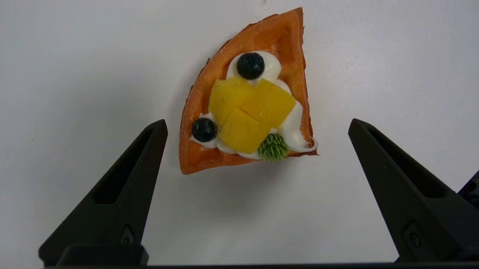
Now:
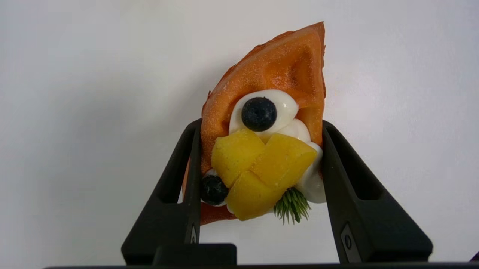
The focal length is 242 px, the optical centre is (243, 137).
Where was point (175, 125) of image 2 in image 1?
[119, 56]
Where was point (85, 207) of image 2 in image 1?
[34, 159]
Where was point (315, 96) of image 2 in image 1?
moved
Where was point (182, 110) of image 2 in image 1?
[125, 37]
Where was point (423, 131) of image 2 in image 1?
[405, 41]
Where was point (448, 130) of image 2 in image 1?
[435, 37]
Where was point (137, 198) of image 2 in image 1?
[89, 143]
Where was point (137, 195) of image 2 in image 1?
[89, 140]
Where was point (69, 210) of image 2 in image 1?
[17, 163]
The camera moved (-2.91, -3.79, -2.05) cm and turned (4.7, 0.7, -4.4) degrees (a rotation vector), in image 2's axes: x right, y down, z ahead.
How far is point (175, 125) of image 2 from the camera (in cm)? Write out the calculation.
Match in image 1: (119, 56)
Lens distortion: small
With the camera's turn undone = (119, 56) rotated by (-4.7, -0.7, 4.4) degrees = (124, 68)
Disparity in y = 68 - 125 = -57 px
Pixels from centre = 68 - 137 = -69 px
Depth = (focal length * move down - pixels from centre * move ahead) / disparity = (242 * (-3.79) - (-69) * (-2.05)) / (-57) = (-917.18 - 141.45) / (-57) = -1058.63 / (-57) = 18.6 cm
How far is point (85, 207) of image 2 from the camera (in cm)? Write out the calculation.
Match in image 1: (34, 159)
Lens distortion: small
With the camera's turn undone = (34, 159) rotated by (-4.7, -0.7, 4.4) degrees = (25, 163)
Disparity in x = 25 - 85 = -60 px
Pixels from centre = 25 - 243 = -218 px
Depth = (focal length * move right - pixels from centre * move ahead) / disparity = (242 * (-2.91) - (-218) * (-2.05)) / (-60) = (-704.22 - 446.9) / (-60) = -1151.12 / (-60) = 19.2 cm
